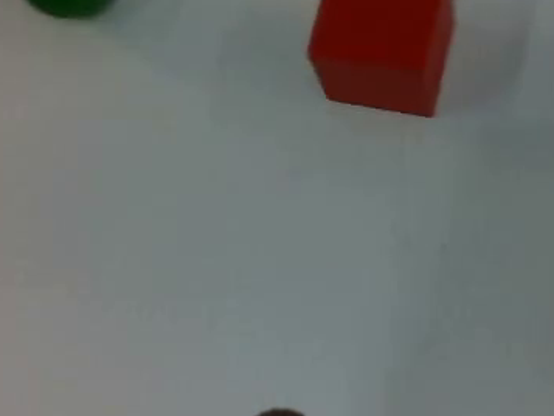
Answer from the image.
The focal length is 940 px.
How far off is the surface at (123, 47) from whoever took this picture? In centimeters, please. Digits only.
45.7
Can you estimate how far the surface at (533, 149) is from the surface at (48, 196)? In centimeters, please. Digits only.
21.7
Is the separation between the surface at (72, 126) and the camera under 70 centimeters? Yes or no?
Yes
